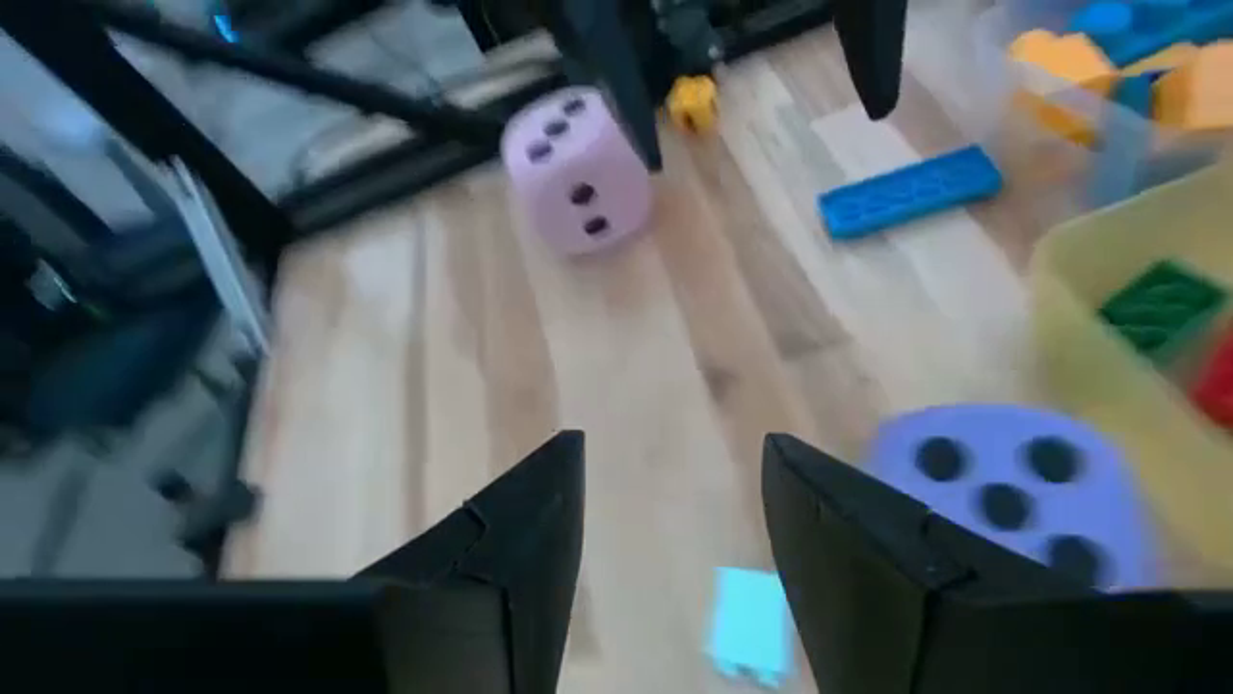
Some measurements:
Actual length of the blue block located at x=952, y=180, please. Give it in centimetres. Return JSON.
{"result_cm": 9.9}
how far the blue block located at x=952, y=180 from the pink die located at x=580, y=176
Give it in centimetres. Return JSON.
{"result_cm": 21.9}
Tell me which of the blue block located at x=952, y=180 and the green block located at x=1162, y=309 sits nearer to the lens. Return JSON.
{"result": "green block"}
